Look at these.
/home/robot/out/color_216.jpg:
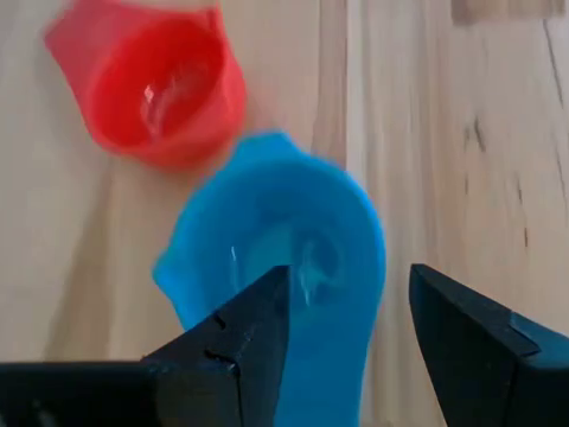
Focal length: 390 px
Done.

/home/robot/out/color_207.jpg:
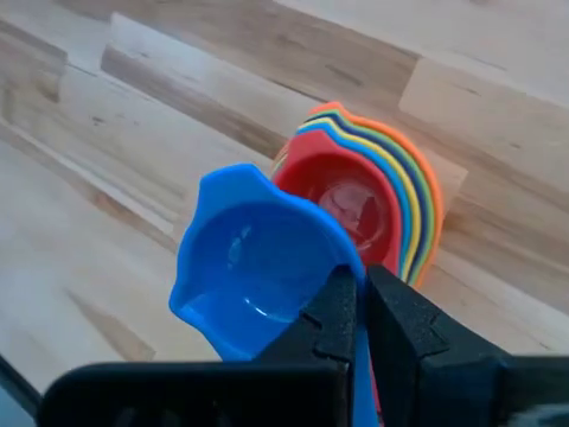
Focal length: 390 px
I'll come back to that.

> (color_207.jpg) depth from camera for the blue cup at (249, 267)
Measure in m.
0.127 metres
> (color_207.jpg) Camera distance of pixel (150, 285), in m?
0.313 metres
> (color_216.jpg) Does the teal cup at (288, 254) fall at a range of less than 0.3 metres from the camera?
Yes
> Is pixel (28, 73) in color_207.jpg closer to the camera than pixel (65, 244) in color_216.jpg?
No
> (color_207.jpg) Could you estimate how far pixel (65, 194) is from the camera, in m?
0.352 metres
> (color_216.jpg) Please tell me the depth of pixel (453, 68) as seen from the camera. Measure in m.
0.150 metres
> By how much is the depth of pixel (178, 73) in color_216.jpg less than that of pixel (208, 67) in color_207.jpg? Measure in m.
0.094 metres
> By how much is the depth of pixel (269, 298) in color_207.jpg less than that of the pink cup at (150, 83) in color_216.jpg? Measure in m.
0.042 metres
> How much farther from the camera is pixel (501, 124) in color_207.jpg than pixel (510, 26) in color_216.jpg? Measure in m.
0.034 metres
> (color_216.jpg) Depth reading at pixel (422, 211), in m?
0.140 metres
